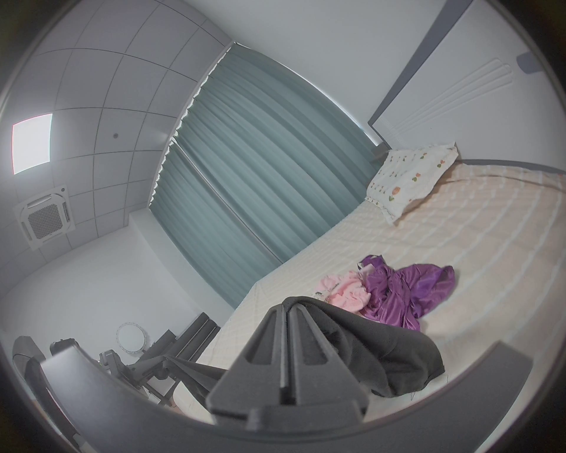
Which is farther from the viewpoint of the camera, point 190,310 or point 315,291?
point 190,310

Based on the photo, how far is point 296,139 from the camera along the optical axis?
1.46m

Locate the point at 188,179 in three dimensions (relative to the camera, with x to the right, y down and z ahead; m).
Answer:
(-1.418, -0.714, 2.032)

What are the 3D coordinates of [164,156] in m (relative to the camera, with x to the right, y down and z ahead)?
(-1.994, -1.185, 2.048)

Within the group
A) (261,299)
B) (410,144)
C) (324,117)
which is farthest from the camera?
(324,117)

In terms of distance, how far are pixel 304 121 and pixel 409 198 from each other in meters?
1.33

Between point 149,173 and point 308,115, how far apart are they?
106.11 inches

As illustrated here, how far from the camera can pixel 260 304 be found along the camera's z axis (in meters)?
1.05

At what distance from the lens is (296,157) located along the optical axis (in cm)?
152.7

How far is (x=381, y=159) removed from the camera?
3.770ft

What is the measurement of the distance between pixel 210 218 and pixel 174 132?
4.912 ft

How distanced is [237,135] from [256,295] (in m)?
1.77

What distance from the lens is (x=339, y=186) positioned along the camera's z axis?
150.5cm

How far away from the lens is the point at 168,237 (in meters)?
2.61

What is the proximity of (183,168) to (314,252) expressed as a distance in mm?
2230

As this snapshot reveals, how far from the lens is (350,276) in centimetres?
41.3

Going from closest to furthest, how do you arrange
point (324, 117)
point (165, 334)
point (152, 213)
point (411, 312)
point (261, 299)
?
point (411, 312)
point (261, 299)
point (324, 117)
point (165, 334)
point (152, 213)

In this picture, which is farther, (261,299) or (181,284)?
(181,284)

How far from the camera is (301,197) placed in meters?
1.65

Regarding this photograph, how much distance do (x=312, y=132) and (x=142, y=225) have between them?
3.31 meters

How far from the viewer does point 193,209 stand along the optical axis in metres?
2.19

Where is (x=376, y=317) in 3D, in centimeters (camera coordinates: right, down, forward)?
(23.2, 22.5, 30.9)

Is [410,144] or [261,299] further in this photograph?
[261,299]
